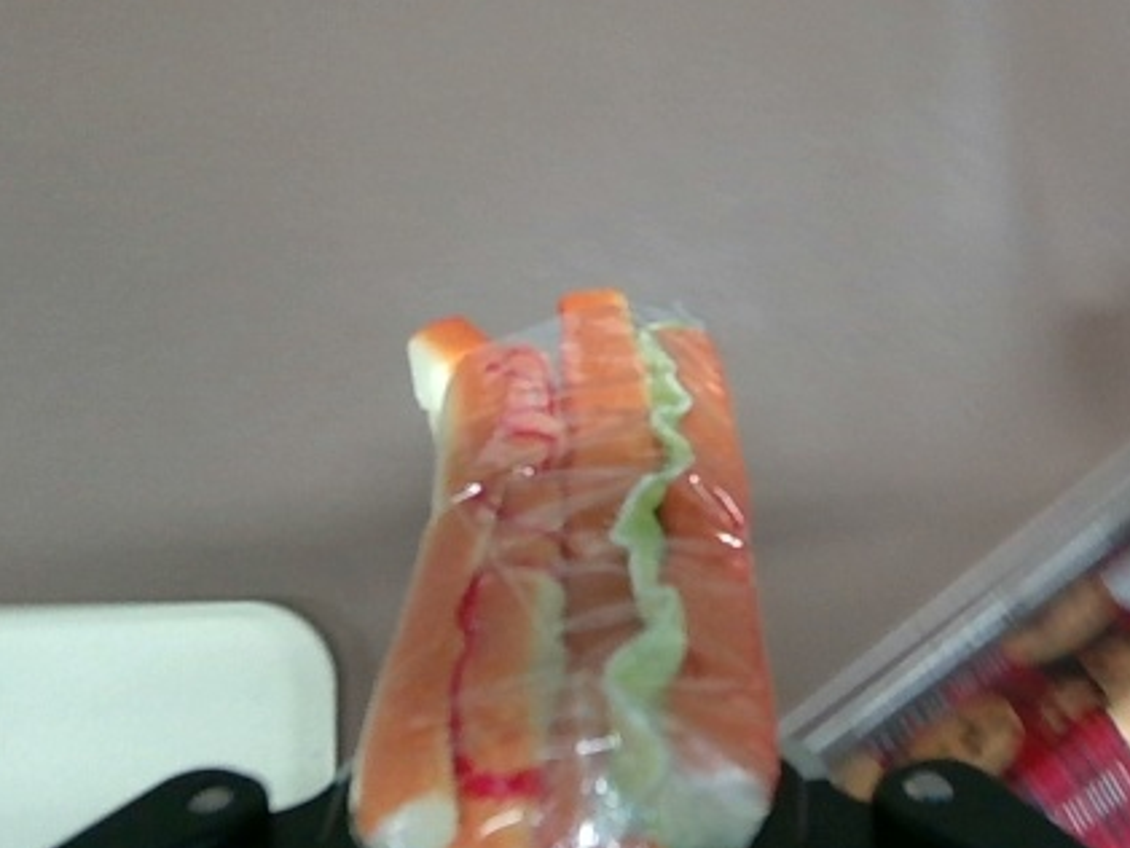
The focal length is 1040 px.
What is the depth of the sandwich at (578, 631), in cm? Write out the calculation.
Actual span ≈ 4.0 cm
Endpoints: (398, 631), (760, 631)
Apparent span = 760 - 398 = 362 px
Depth = focal length × actual span / apparent span = 1040 × 4.0 / 362 = 11.5 cm
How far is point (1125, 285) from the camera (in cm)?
44.2
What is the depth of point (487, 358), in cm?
16.2
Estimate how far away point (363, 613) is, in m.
0.41
